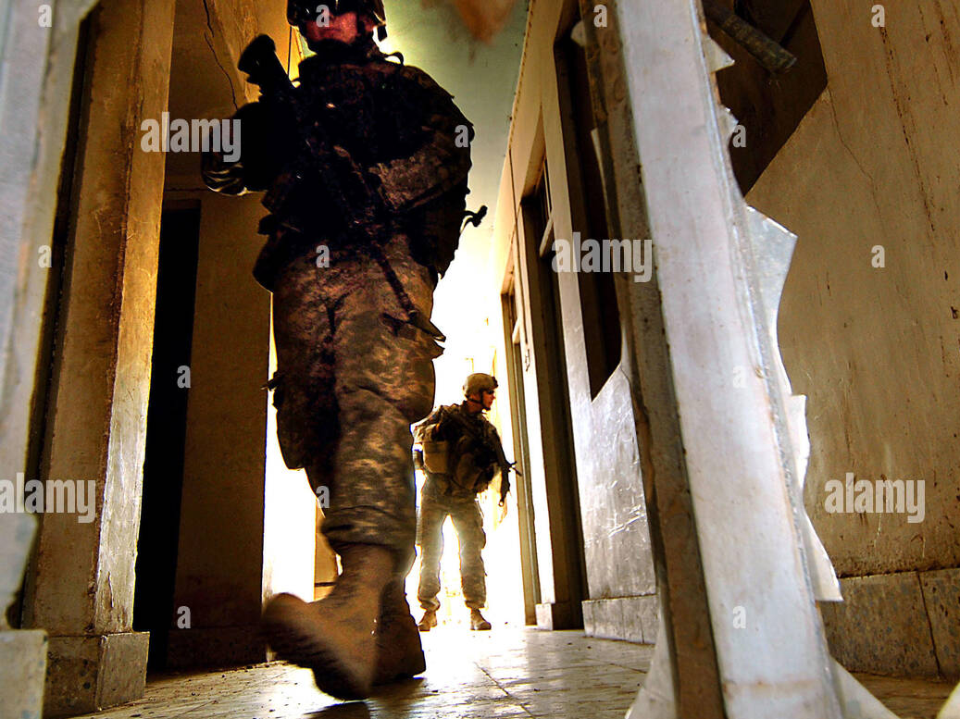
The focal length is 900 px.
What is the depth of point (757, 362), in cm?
117.7
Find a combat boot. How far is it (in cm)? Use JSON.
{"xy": [336, 624], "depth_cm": 163.4}
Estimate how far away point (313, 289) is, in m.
2.037
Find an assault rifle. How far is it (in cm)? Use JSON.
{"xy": [332, 173], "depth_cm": 210.9}
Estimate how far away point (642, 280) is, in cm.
121.3
